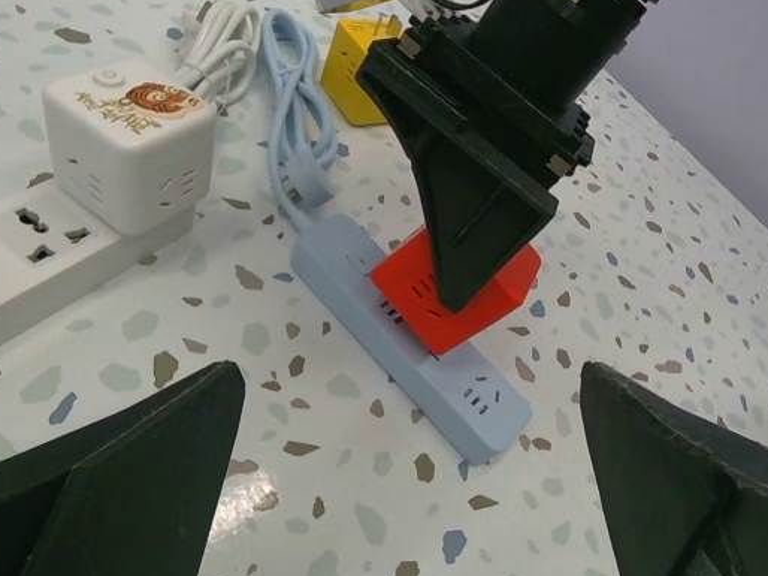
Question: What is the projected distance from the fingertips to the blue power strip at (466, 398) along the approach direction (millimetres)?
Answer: approximately 88 mm

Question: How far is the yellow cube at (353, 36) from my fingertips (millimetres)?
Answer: approximately 366 mm

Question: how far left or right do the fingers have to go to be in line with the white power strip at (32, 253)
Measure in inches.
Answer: left by 7.1 in

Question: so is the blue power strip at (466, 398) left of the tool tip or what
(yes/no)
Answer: no

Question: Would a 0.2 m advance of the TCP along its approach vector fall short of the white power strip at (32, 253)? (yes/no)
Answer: no

